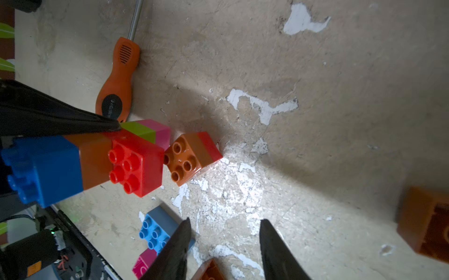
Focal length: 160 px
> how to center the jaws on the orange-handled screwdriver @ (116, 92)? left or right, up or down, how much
left by 12.5 cm; up by 5.3 cm
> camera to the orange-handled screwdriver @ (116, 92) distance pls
18.1 cm
